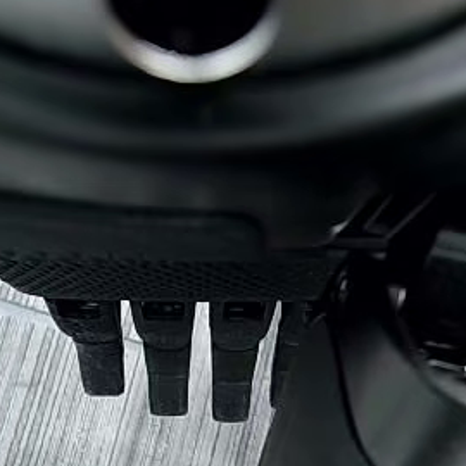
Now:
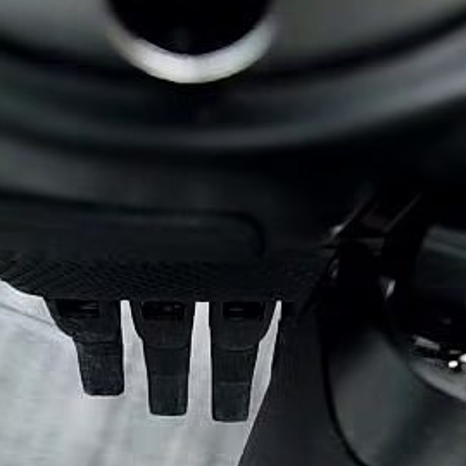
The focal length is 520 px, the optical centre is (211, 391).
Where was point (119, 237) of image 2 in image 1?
on the gripper
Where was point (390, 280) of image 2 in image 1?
on the gripper
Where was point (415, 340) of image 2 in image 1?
on the gripper
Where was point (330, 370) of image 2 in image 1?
on the gripper
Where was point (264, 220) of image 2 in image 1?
on the gripper
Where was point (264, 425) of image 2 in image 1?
on the gripper
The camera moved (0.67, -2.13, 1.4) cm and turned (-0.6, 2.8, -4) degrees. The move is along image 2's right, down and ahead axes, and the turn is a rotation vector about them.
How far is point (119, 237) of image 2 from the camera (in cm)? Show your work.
In image 1: it moves with the camera, so can't triangulate
Depth by eye ~ 6.1 cm
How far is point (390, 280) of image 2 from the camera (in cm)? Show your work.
In image 1: it moves with the camera, so can't triangulate
Depth by eye ~ 6.0 cm
